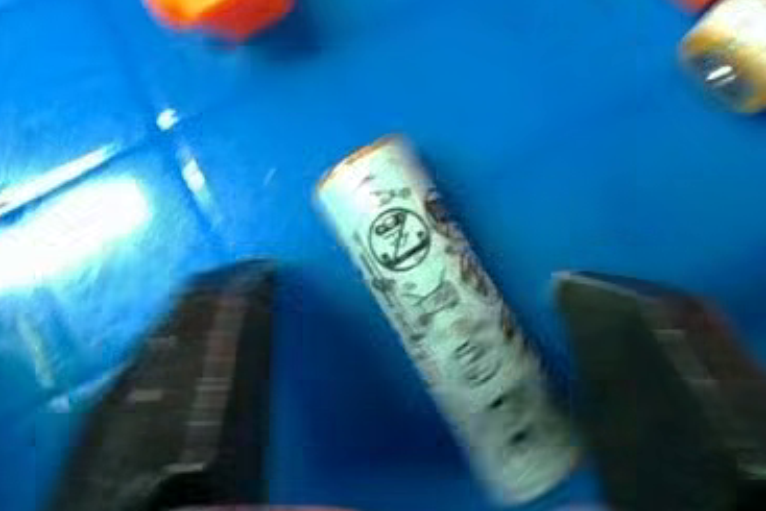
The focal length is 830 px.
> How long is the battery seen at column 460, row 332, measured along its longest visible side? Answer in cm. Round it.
approx. 5 cm
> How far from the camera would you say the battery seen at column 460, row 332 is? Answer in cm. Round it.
approx. 10 cm
